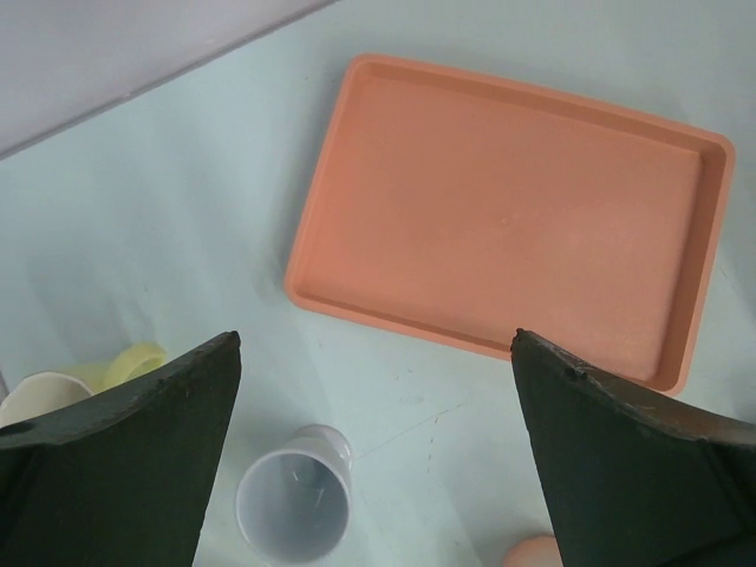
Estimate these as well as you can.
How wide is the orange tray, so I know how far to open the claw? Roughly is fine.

About 23 centimeters, judging by the image.

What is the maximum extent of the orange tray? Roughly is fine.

It comes to about 34 centimeters.

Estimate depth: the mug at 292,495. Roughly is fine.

Estimated at 39 centimeters.

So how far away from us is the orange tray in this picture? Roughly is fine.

41 centimeters.

